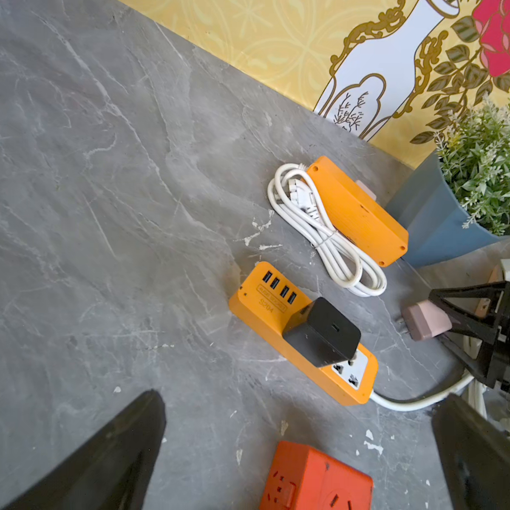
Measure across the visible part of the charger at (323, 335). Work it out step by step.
Actual span ≈ 5.2 cm
Opposite edges: (304, 357), (343, 314)
Span in pixels = √((343 − 304)² + (357 − 314)²) = 58 px
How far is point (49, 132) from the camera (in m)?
0.268
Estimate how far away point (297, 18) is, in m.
0.399
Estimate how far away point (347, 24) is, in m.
0.399
